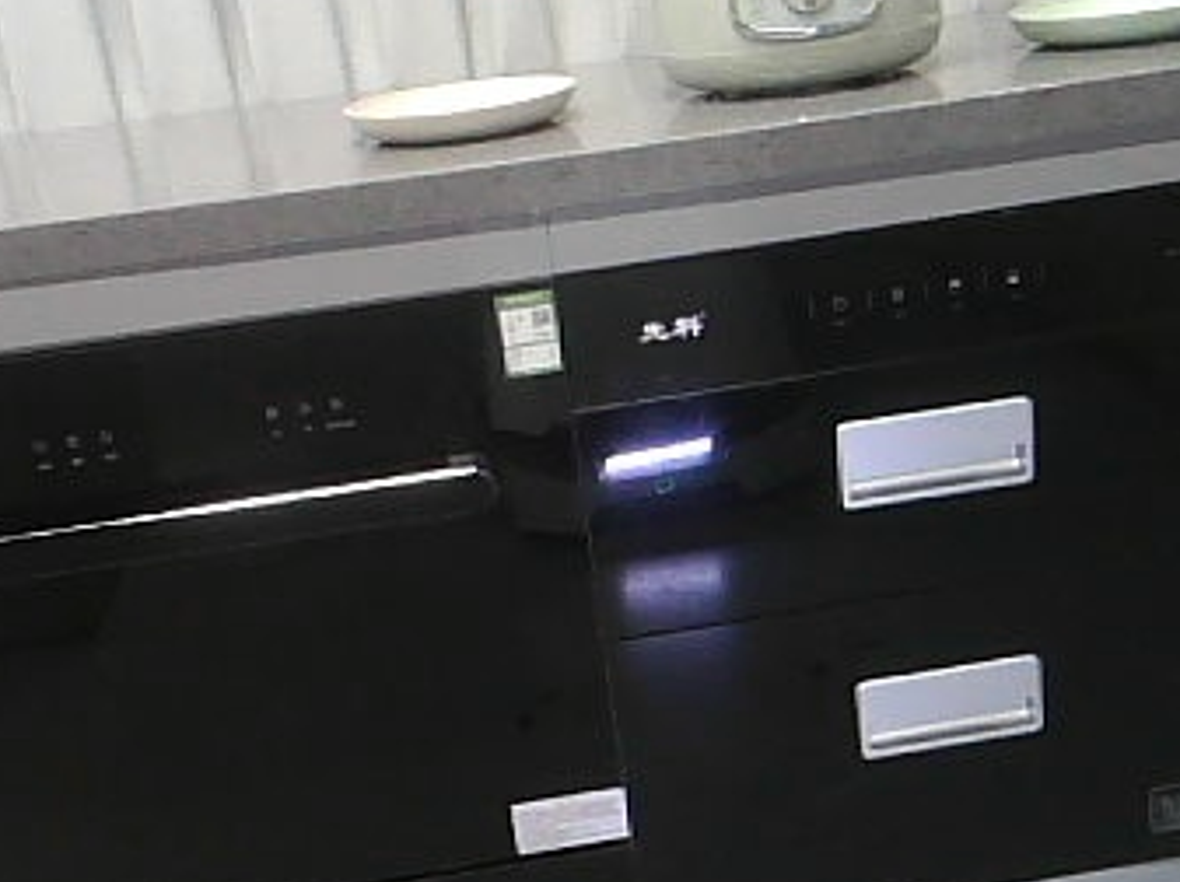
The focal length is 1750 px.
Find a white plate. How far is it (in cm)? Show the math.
Position in the image: (481, 106)
Endpoints: (356, 124), (568, 97)
Size in the image = sqrt((568 - 356)^2 + (124 - 97)^2) = 214 px
Physical size: about 17.0 cm
Depth = focal length * physical size / size in the image = 1750 * 17.0 / 214 = 139.0 cm
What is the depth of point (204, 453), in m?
1.35
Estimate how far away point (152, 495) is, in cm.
135.5
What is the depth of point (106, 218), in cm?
126.5
